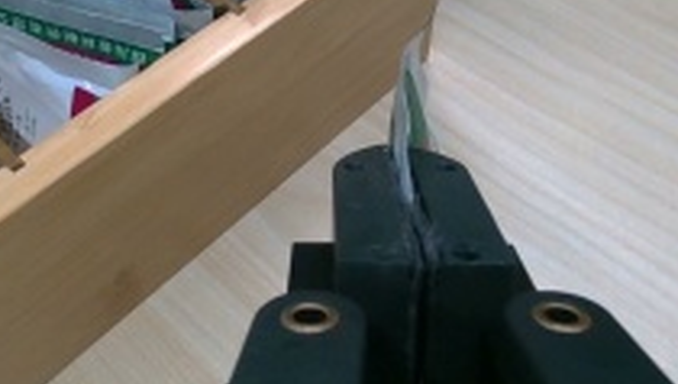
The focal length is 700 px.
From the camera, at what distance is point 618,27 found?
0.290m

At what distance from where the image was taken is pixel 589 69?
27.6 cm

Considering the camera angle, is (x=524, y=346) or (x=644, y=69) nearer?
(x=524, y=346)

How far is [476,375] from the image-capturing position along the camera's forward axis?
8.1 centimetres

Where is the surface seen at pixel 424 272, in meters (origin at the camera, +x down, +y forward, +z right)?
(0.009, 0.082, 0.010)

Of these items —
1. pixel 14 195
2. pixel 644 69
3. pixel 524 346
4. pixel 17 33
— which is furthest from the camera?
pixel 644 69

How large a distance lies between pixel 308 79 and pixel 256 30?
0.036 meters

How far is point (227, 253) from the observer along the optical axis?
0.231 meters

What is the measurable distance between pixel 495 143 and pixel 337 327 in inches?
7.78

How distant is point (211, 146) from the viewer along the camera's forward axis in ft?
0.652

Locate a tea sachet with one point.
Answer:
(401, 114)

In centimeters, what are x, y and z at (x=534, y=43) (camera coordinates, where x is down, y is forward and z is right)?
(-6.1, 28.4, 8.0)

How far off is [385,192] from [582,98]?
198 mm

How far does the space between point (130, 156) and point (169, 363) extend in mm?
71

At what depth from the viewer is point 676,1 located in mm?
298

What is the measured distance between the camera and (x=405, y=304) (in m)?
0.080

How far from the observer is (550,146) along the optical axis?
25.6 cm

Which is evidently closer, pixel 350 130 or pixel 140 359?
pixel 140 359

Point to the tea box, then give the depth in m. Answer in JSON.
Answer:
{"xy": [133, 172], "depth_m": 0.179}
